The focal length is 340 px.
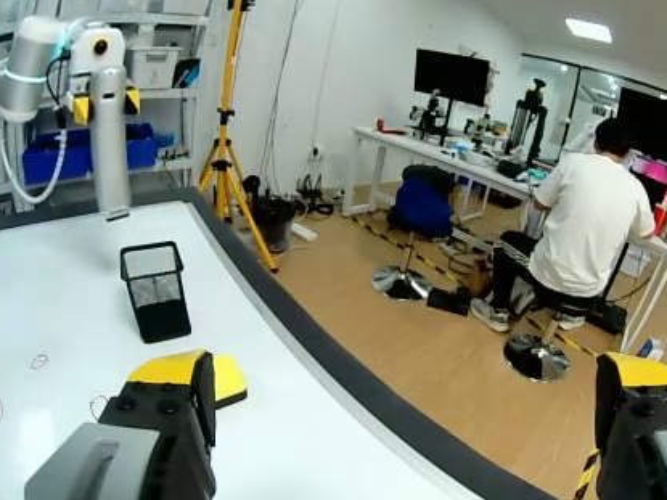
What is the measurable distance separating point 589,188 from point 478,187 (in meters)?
2.81

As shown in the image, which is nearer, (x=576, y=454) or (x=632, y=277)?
(x=576, y=454)

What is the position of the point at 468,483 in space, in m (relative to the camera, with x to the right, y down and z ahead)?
(0.114, 0.232, 0.254)

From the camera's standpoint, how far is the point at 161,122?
2029 millimetres

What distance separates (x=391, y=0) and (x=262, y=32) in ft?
4.79

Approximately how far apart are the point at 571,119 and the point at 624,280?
3.39 m

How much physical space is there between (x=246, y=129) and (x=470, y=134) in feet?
5.97

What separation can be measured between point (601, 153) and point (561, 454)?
1288 mm

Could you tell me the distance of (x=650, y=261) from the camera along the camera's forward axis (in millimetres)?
2296

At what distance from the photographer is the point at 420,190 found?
1727mm

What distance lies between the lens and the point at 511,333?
162.9 centimetres

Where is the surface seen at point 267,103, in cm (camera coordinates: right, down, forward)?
(-57.8, -115.8, 255.1)

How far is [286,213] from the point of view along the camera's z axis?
211.2 centimetres

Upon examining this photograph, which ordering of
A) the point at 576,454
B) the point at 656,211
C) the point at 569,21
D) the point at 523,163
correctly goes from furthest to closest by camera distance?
the point at 569,21 → the point at 523,163 → the point at 656,211 → the point at 576,454

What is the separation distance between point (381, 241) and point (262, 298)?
6.745 feet

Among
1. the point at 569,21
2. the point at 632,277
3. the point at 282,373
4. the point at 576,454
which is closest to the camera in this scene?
the point at 282,373

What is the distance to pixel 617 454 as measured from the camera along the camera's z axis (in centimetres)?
4.4

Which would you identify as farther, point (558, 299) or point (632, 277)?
point (632, 277)

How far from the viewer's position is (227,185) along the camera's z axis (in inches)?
79.81

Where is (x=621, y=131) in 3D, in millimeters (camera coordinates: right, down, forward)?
(1222, -496, 1002)

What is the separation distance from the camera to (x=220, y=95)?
7.465 feet

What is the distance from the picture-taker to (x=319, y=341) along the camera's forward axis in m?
0.43

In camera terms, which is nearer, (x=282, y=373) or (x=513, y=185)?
(x=282, y=373)
